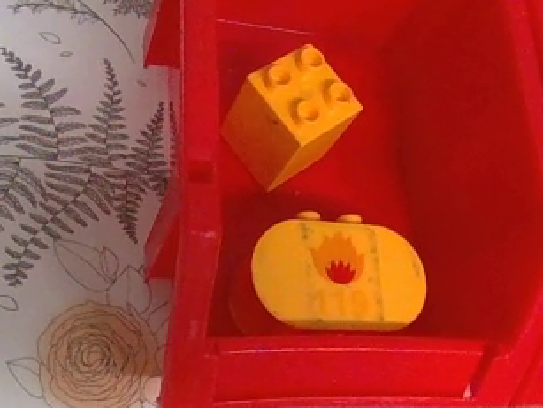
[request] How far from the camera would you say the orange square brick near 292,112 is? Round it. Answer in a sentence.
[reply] From where the picture was taken, the orange square brick near 292,112 is about 10 in away.
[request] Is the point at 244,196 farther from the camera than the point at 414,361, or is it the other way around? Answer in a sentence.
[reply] In this photo, of the point at 244,196 and the point at 414,361, the more distant one is the point at 244,196.
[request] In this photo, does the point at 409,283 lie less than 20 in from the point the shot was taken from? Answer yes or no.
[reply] yes
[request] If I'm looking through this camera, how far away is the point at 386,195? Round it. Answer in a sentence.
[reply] The range from the camera to the point at 386,195 is 11 in.
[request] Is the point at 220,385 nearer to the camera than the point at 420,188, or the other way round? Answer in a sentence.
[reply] Out of the point at 420,188 and the point at 220,385, closest to the camera is the point at 220,385.
